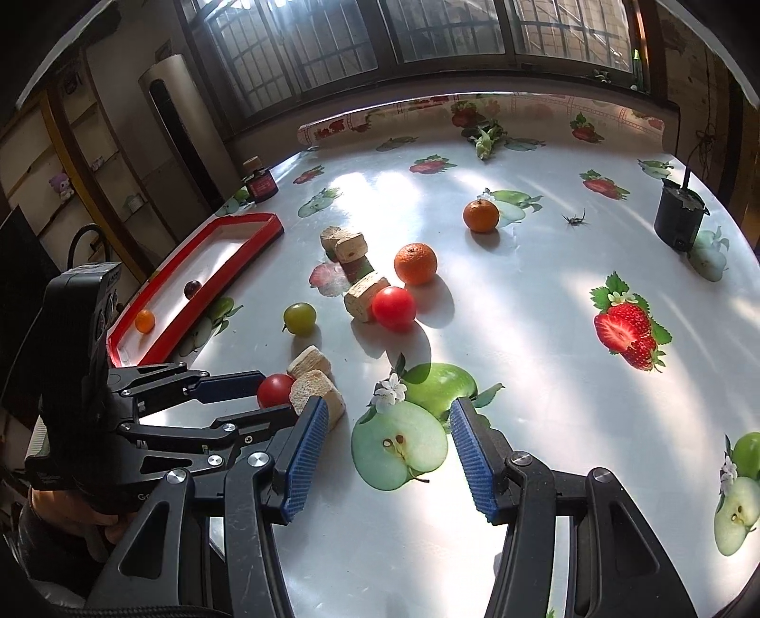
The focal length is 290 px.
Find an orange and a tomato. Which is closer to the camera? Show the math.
Orange: at (415, 262), depth: about 22.7 cm
Tomato: at (394, 307), depth: about 20.5 cm
Depths: 20.5 < 22.7
Closer to the camera: tomato
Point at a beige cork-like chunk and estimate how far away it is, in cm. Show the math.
Position in the image: (357, 299)
Edge pixels: (354, 316), (376, 271)
Size in the image = sqrt((376 - 354)^2 + (316 - 271)^2) = 50 px
Physical size: about 4.0 cm
Distance = focal length * physical size / size in the image = 290 * 4.0 / 50 = 23.2 cm
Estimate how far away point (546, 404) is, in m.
0.157
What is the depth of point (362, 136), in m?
0.605
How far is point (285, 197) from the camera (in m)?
0.486
